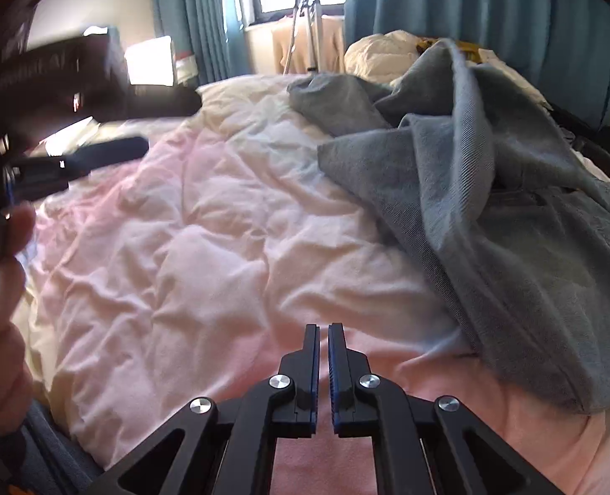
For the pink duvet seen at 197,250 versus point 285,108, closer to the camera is the pink duvet seen at 197,250.
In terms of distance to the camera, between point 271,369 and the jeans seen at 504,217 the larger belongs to the jeans seen at 504,217.
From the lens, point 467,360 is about 5.2 inches away.
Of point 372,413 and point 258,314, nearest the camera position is point 372,413.
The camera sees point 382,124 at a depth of 11.3 inches.
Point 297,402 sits 2.8 inches from the camera.
